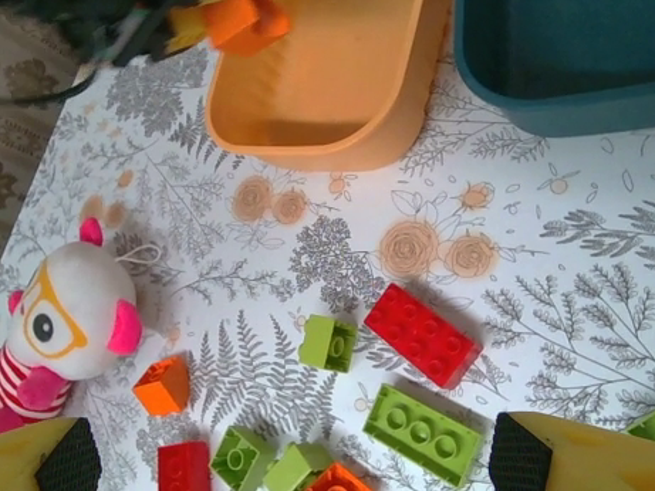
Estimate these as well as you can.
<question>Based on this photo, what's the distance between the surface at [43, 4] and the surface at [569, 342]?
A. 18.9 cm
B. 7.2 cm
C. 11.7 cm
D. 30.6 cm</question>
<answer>D</answer>
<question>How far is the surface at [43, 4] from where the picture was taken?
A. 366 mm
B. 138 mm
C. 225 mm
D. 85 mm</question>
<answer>C</answer>
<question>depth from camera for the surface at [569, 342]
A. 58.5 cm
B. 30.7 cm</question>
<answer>B</answer>
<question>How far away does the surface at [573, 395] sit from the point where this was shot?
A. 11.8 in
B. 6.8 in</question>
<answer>A</answer>
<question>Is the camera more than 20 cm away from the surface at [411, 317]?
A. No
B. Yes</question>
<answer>B</answer>
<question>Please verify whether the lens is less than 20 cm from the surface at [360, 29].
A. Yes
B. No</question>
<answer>B</answer>
